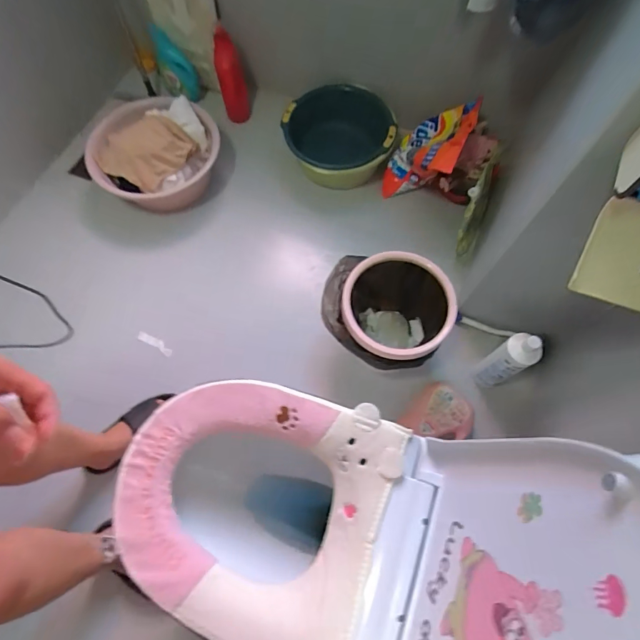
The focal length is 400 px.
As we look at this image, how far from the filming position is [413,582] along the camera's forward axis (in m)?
0.565

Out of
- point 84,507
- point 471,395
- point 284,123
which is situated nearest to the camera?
point 84,507

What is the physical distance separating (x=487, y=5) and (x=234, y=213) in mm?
941

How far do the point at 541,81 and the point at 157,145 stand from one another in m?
1.222

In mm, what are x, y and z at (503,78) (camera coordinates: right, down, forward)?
(588, -773, 1285)

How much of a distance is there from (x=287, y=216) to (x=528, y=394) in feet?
3.178

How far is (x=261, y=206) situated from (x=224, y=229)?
15.8 cm

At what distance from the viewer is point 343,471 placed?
656mm

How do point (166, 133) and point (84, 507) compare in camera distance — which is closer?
point (84, 507)

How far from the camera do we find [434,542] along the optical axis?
1.907 feet

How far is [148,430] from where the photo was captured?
0.661m

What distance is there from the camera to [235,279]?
1.371 meters

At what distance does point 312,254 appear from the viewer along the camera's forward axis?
133.7 centimetres

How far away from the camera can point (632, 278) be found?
0.563 meters

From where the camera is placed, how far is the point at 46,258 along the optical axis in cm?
141.4

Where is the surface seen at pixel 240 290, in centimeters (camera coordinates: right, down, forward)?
(-26.8, -10.0, 135.1)

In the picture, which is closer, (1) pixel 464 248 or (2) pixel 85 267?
(1) pixel 464 248

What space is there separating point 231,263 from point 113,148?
54.5 centimetres

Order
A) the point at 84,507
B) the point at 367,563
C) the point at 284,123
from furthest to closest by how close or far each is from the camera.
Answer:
the point at 284,123, the point at 84,507, the point at 367,563

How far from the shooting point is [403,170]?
4.253 ft

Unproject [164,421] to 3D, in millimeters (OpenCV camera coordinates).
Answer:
(-257, 167, 665)

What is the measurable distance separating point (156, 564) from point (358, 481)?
12.65 inches
